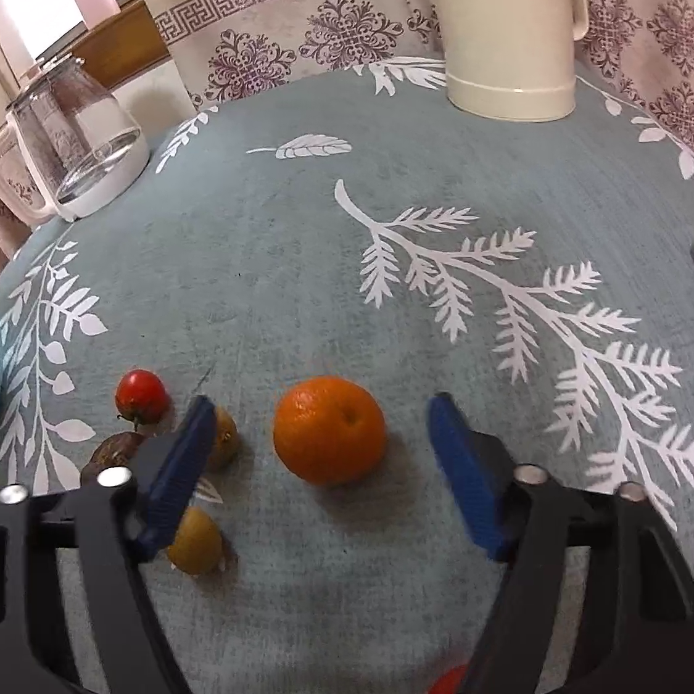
Please check if the orange at (330,435)'s width goes beyond 60 millimetres.
Nope.

Please compute the straight-line distance between the orange at (330,435) and the cherry tomato at (142,399). Report lengths in mm. Use a full sentence.
The Euclidean distance from the orange at (330,435) to the cherry tomato at (142,399) measures 102 millimetres.

Which is nearest the camera out of the cherry tomato at (142,399) and the orange at (330,435)? Use a full sentence.
Between the orange at (330,435) and the cherry tomato at (142,399), the nearer to the camera turns out to be the orange.

